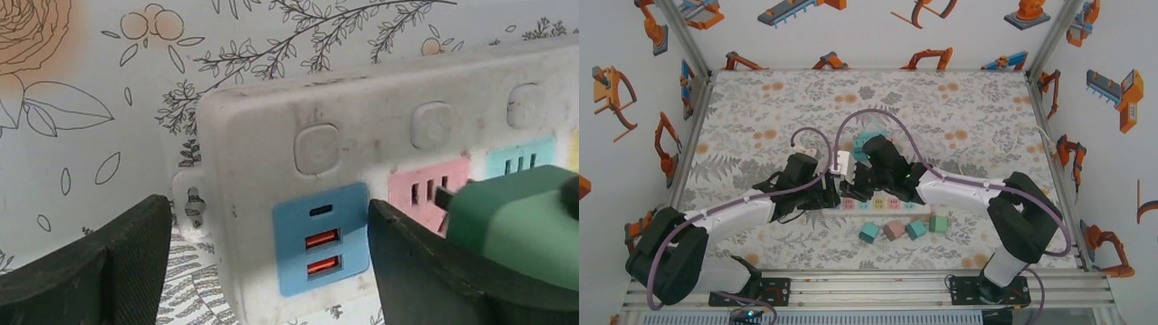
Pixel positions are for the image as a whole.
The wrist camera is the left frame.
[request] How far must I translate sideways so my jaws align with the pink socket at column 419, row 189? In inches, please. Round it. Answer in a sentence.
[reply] Relative to the jaws, the side-to-side position of the pink socket at column 419, row 189 is 2 inches to the right.
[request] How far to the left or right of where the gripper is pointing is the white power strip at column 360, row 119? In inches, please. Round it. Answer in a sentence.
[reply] Seen from the wrist camera, the white power strip at column 360, row 119 is offset from the fingertips by 1 inch to the right.
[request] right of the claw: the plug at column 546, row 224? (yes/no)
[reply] yes
